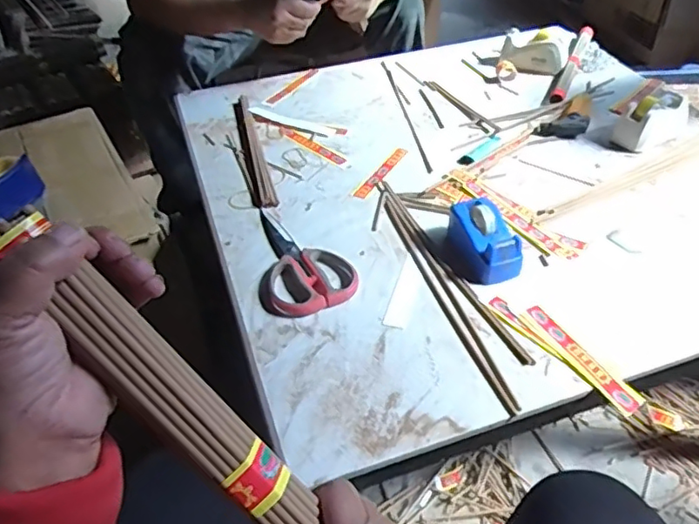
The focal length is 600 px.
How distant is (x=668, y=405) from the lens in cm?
102.0

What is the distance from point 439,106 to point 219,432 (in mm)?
769

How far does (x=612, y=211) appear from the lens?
752 millimetres

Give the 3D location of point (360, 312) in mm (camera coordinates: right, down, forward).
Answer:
(12, 54, 645)

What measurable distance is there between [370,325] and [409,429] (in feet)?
0.422

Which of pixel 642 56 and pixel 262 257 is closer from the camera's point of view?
pixel 262 257

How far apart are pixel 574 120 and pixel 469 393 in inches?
20.78

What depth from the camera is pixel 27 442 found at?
25.2cm

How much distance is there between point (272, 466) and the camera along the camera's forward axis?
0.305 m

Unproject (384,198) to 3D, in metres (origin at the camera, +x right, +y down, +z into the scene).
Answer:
(0.047, -0.085, 0.798)

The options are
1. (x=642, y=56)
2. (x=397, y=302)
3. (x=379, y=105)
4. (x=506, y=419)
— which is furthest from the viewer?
(x=642, y=56)

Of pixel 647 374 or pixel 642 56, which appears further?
pixel 642 56

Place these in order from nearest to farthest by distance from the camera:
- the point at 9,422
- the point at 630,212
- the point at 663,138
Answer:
the point at 9,422 → the point at 630,212 → the point at 663,138

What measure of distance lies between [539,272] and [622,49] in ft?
5.441

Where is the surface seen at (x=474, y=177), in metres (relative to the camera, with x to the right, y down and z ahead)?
(0.173, -0.117, 0.821)

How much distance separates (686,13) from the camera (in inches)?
72.71

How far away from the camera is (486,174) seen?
2.718 ft

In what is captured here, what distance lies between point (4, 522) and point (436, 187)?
25.62 inches

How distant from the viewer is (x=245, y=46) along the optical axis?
129.6 centimetres

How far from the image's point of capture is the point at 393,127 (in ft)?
3.068

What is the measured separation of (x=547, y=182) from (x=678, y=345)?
0.983ft

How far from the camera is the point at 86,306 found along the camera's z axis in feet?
0.896

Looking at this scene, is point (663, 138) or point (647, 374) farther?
point (663, 138)
